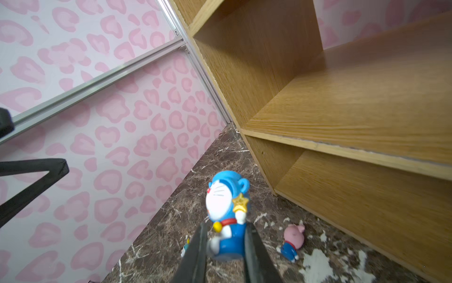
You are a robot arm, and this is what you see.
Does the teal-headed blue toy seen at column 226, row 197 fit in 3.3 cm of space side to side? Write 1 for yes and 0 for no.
1
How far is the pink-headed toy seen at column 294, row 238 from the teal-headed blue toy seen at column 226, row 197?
approximately 21.3 cm
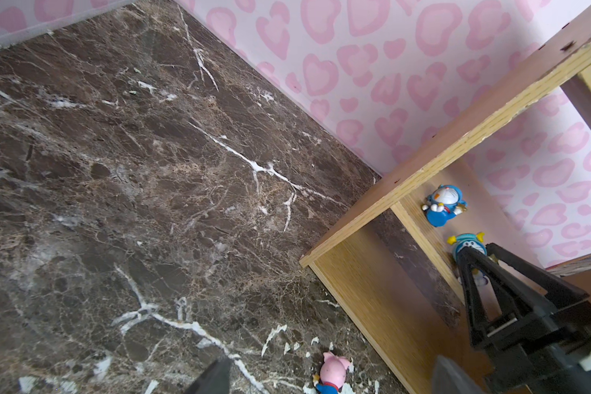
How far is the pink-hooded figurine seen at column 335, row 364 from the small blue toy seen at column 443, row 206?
approximately 20.4 cm
